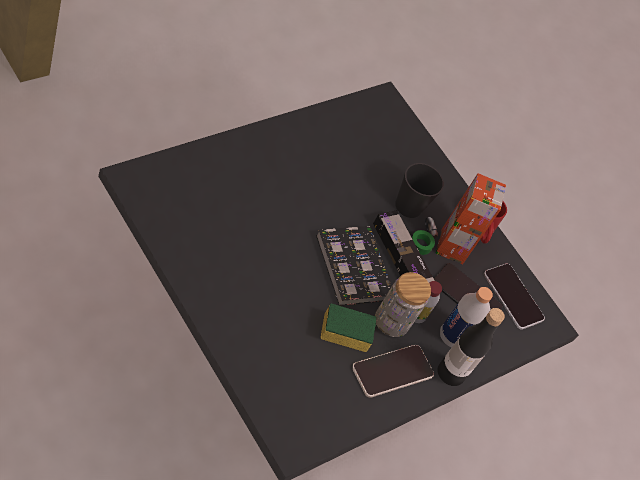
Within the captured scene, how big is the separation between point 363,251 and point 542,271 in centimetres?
116.6

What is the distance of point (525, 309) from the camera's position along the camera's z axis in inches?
99.77

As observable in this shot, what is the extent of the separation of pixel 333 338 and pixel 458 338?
10.25 inches

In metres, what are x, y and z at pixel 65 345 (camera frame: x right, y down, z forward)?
(-0.624, 0.259, 2.920)

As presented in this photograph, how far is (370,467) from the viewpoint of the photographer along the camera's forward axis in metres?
2.972

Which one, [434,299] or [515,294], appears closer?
[434,299]

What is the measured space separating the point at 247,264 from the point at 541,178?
1.574 meters

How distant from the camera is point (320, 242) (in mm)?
2480

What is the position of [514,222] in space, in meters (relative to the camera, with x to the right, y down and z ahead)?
(0.584, -0.053, 3.577)

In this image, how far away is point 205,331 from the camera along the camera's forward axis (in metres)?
2.288

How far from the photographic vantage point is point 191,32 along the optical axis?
143.21 inches

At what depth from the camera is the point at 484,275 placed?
2561 mm

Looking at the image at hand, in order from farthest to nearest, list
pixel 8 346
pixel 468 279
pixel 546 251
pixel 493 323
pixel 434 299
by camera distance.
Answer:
pixel 546 251
pixel 8 346
pixel 468 279
pixel 434 299
pixel 493 323

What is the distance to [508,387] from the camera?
10.595 feet

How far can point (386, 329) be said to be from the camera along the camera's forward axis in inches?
93.93

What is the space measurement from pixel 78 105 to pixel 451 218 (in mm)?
1304

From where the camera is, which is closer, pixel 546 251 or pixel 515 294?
pixel 515 294
